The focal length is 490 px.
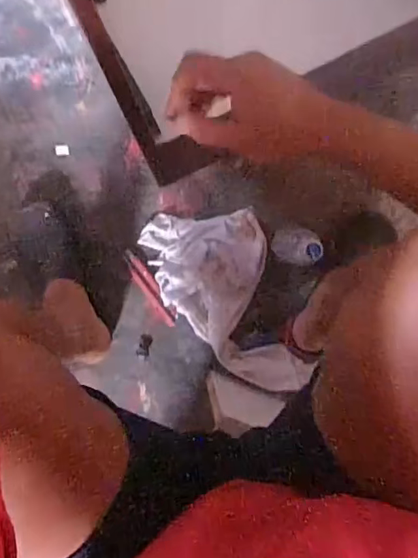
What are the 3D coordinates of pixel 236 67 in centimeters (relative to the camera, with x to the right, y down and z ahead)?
(2.4, -18.0, 41.8)

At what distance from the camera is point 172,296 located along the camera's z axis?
86.9 centimetres

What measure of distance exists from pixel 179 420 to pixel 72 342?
0.250m

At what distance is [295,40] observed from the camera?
2.395 ft

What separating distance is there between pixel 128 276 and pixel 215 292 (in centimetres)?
15.5

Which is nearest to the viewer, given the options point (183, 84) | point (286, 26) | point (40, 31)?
point (183, 84)

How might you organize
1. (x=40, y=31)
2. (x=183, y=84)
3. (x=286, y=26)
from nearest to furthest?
(x=183, y=84) → (x=286, y=26) → (x=40, y=31)

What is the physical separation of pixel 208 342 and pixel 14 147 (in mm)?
473

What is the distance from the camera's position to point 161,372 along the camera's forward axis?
2.958ft

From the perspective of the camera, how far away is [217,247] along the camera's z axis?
0.832 m

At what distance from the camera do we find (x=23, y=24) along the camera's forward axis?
81.7cm

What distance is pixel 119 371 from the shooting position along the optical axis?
900mm

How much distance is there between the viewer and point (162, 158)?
1.829 ft

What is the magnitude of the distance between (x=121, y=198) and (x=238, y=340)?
326 mm

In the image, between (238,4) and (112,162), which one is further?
(112,162)

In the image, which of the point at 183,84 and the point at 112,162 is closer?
the point at 183,84

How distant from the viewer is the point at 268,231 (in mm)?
871

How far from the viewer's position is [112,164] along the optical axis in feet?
2.796

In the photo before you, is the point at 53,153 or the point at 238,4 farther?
the point at 53,153

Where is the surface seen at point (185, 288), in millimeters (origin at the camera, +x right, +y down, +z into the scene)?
(-42, 17, 868)

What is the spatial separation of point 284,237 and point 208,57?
1.570 ft

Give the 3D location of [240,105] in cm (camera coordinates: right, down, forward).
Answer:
(2.7, -15.1, 43.0)

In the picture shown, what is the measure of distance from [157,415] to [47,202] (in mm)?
427
